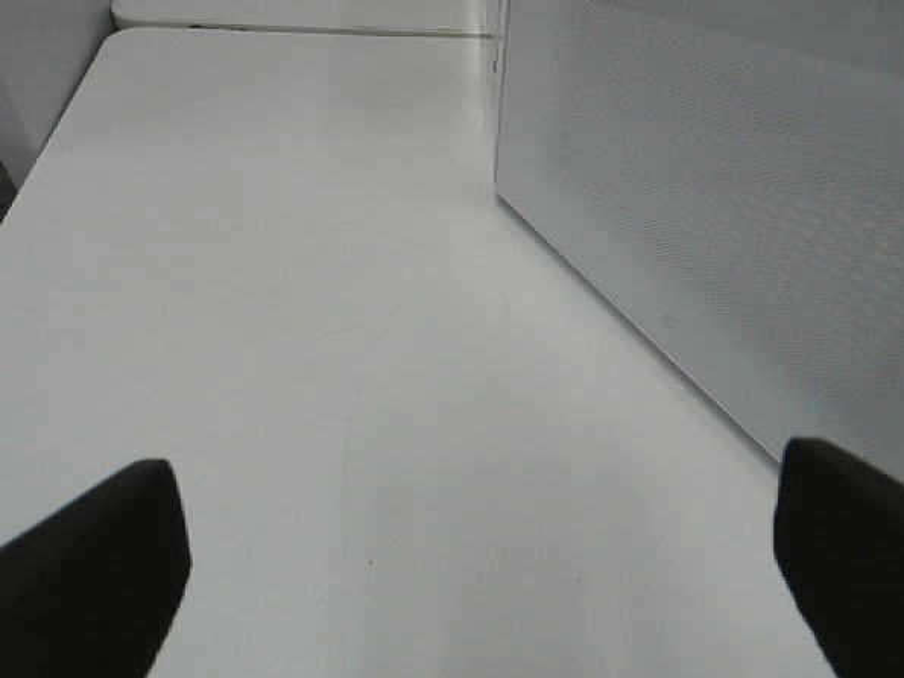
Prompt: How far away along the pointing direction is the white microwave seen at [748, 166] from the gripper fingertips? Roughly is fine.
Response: 24cm.

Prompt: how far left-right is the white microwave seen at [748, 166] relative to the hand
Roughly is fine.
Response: I'd say 12cm right.

